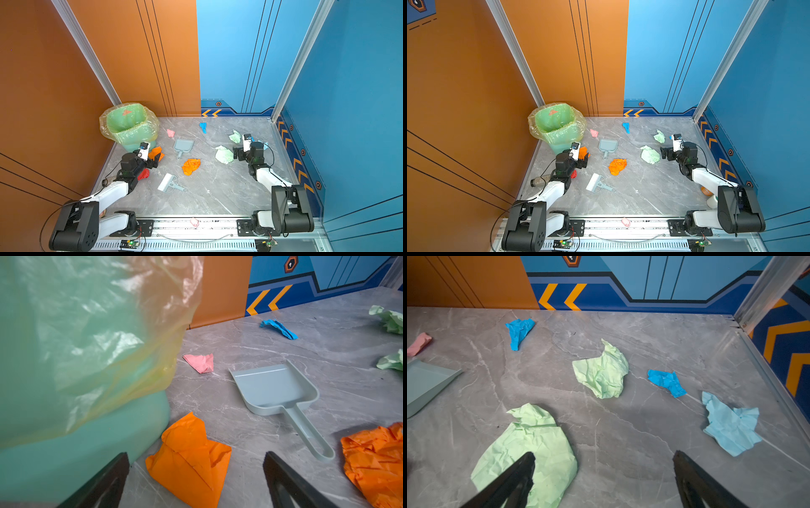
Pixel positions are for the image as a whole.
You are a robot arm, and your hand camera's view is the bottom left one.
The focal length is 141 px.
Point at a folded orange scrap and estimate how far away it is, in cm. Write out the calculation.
Pixel: (189, 463)
Endpoints: (161, 437), (223, 485)
Span in pixels = √((223 − 161)² + (485 − 437)²) = 78 px
Actual span ≈ 10.2 cm
Depth = focal length × actual span / span in pixels = 141 × 10.2 / 78 = 18.4 cm
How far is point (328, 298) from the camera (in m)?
0.496
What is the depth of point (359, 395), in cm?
24.4
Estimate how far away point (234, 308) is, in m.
0.482
